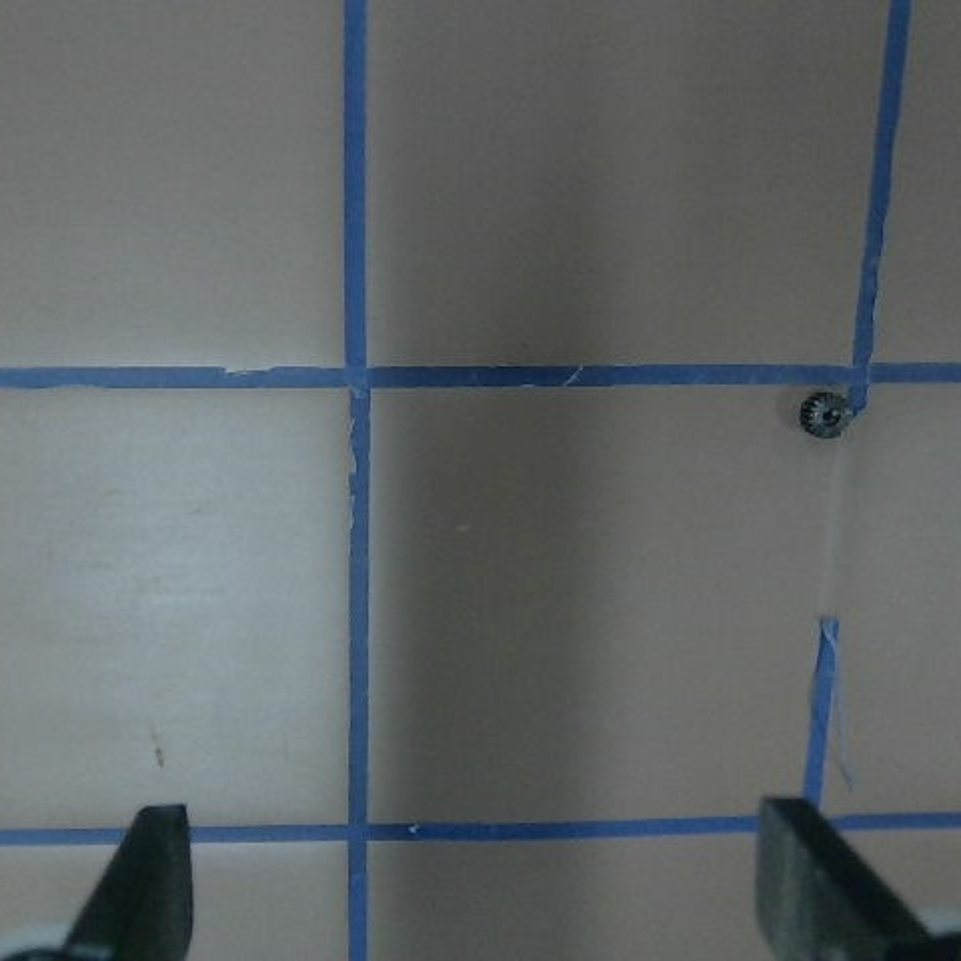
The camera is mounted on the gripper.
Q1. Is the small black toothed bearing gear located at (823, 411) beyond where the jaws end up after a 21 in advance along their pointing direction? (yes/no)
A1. No.

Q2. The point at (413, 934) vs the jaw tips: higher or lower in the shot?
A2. Lower.

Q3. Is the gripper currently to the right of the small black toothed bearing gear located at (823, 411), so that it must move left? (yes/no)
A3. No.

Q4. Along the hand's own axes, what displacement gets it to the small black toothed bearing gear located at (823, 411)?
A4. Right 7.4 in, up 2.4 in, forward 11.5 in.

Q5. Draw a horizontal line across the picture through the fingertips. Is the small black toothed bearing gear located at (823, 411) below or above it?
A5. Above.

